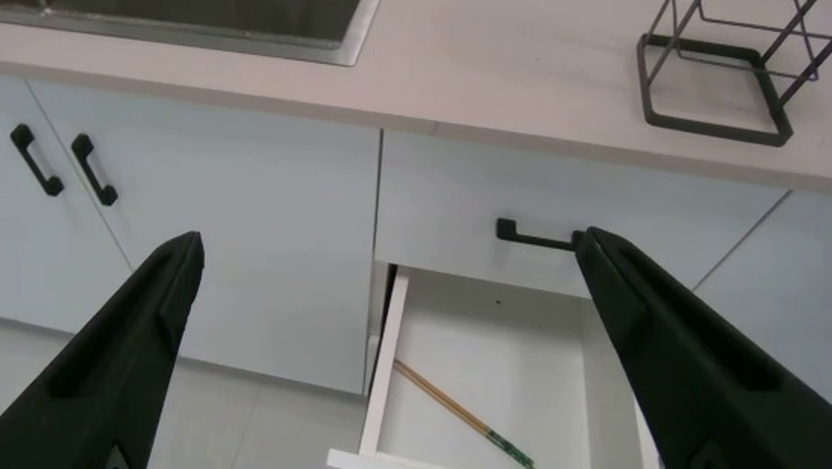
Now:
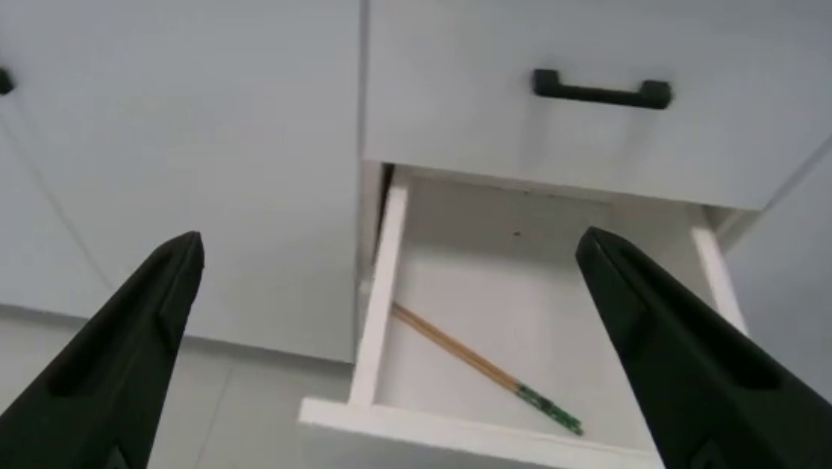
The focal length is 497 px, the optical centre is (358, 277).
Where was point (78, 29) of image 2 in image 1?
[171, 170]
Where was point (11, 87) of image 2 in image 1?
[113, 198]
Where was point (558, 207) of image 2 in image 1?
hidden
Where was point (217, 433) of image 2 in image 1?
[247, 448]
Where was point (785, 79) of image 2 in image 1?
[671, 238]
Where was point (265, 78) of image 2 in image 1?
[306, 209]
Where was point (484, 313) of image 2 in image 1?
[465, 370]
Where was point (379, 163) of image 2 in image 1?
[386, 262]
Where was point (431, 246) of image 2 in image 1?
[427, 310]
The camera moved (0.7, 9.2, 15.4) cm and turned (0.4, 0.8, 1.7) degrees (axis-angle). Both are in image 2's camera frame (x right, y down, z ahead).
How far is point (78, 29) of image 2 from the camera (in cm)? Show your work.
Same point in image 1: (171, 170)
Lens distortion: small
Without the rotation = (171, 170) rotated by (-0.4, -0.8, -1.7) degrees = (160, 179)
Parallax in y = 179 - 29 = 150 px
Pixels from centre = 179 - 277 = -98 px
Depth = (focal length × move down - pixels from centre × move ahead) / parallax = (497 × 9.2 - (-98) × 15.4) / 150 = (4572.4 - (-1509.2)) / 150 = 6081.6 / 150 = 40.5 cm
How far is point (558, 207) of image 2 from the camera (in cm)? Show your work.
Same point in image 1: hidden, so can't triangulate
Estimated depth ≈ 63.0 cm
